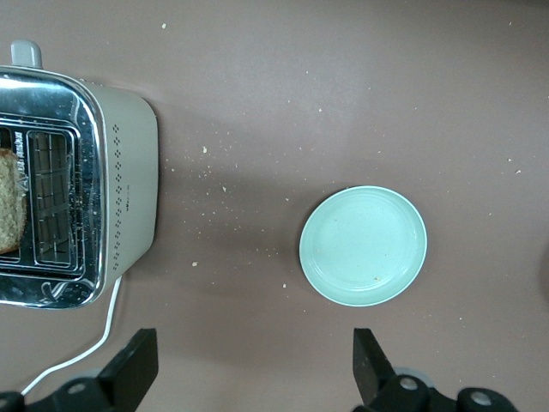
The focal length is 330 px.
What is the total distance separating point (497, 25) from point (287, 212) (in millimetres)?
397

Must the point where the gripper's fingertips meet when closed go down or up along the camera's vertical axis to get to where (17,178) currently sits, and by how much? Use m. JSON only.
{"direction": "up", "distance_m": 0.094}

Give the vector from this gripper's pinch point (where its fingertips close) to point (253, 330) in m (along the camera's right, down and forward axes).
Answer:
(-0.031, 0.146, 0.408)

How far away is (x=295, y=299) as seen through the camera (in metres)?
0.558

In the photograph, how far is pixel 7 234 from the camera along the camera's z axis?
33.8 centimetres

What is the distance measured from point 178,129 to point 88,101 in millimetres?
183

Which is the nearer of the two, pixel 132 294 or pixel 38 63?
pixel 38 63

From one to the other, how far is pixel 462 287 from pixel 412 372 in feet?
0.594

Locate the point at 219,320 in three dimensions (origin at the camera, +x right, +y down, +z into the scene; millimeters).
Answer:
(-99, 189, 567)

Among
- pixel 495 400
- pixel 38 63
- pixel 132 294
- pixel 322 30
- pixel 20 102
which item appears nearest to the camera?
pixel 495 400

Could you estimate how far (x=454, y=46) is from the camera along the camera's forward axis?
0.468 meters

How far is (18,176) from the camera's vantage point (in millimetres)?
325

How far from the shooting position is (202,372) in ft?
1.940

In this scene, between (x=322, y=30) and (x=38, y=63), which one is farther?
(x=322, y=30)

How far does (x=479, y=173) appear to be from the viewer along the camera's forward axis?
51.1 cm

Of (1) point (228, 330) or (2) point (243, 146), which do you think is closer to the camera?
(2) point (243, 146)

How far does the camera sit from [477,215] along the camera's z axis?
20.76 inches

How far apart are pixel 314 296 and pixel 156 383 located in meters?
0.329

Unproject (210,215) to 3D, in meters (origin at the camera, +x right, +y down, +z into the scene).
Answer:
(-0.105, 0.010, 0.523)

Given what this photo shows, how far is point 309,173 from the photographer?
50.9 cm

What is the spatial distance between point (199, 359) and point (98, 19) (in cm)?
55.3

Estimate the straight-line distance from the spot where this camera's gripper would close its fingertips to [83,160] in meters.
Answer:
0.260

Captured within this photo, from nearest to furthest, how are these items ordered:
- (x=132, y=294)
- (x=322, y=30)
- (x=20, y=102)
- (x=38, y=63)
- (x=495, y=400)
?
(x=495, y=400)
(x=20, y=102)
(x=38, y=63)
(x=322, y=30)
(x=132, y=294)

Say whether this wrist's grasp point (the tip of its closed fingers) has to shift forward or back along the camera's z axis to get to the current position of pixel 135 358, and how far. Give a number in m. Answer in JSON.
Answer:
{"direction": "back", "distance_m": 0.037}

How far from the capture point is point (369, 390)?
0.123m

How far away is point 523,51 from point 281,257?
1.523ft

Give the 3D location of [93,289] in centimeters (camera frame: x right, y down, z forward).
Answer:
(-19.9, 8.7, 35.8)
